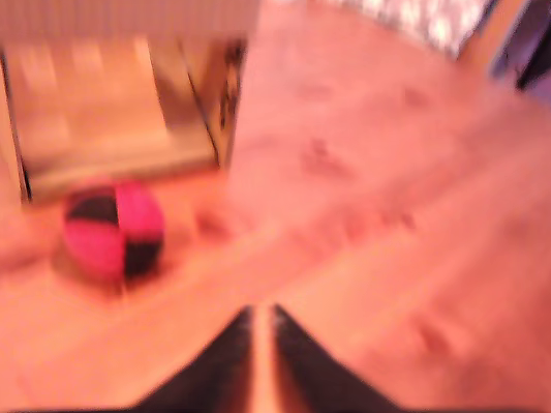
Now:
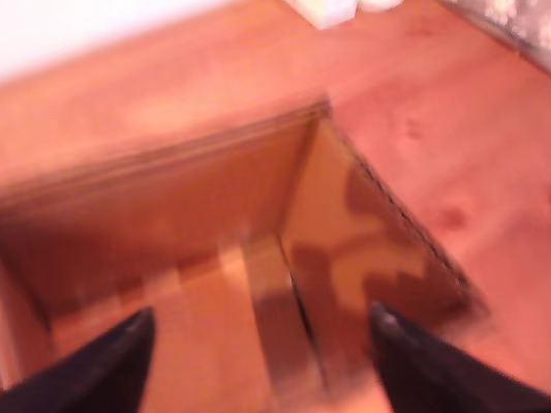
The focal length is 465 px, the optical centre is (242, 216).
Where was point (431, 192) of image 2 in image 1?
[316, 86]
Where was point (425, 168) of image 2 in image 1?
[313, 76]
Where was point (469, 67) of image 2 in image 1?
[353, 39]
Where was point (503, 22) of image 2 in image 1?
[376, 13]
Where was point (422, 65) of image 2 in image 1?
[316, 35]
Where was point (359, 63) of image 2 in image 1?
[268, 29]
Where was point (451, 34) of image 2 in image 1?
[340, 25]
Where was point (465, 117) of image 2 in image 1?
[346, 58]
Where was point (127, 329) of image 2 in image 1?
on the gripper
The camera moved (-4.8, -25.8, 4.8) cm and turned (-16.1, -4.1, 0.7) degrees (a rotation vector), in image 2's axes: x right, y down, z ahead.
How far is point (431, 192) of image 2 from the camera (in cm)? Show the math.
Same point in image 1: (316, 86)
Lens distortion: small
With the camera's turn undone = (316, 86) rotated by (16.1, 4.1, -0.7) degrees = (360, -76)
Shift in y = -76 − 192 = -268 px
Pixels from centre = -76 − 216 = -292 px
Depth = (focal length × move down − pixels from centre × move ahead) ÷ shift = (465 × (-25.8) − (-292) × 4.8) ÷ (-268) = (-11997 − (-1401.6)) ÷ (-268) = -10595.4 ÷ (-268) = 39.5 cm
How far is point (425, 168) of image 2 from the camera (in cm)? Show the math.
Same point in image 1: (313, 76)
Lens distortion: small
With the camera's turn undone = (313, 76) rotated by (16.1, 4.1, -0.7) degrees = (357, -89)
Shift in y = -89 − 168 = -257 px
Pixels from centre = -89 − 216 = -305 px
Depth = (focal length × move down − pixels from centre × move ahead) ÷ shift = (465 × (-25.8) − (-305) × 4.8) ÷ (-257) = (-11997 − (-1464)) ÷ (-257) = -10533 ÷ (-257) = 41.0 cm
